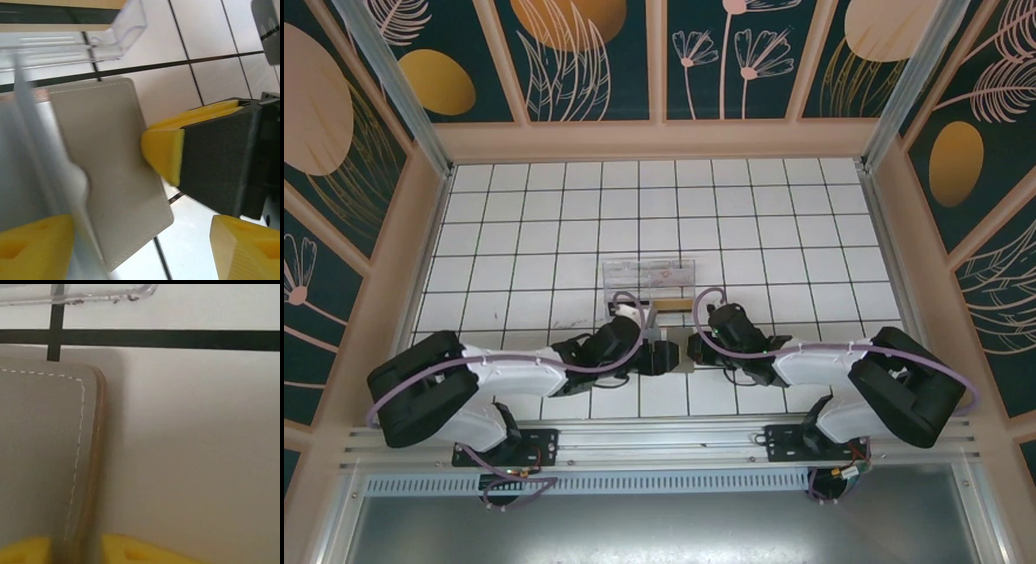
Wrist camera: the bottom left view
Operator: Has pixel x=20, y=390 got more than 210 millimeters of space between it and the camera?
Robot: No
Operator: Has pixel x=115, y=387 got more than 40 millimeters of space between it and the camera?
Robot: Yes
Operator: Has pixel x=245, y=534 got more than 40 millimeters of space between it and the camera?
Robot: Yes
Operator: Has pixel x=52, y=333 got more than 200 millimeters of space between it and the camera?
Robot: No
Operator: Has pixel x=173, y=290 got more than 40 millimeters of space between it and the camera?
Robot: Yes
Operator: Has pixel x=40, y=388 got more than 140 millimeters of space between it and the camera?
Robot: No
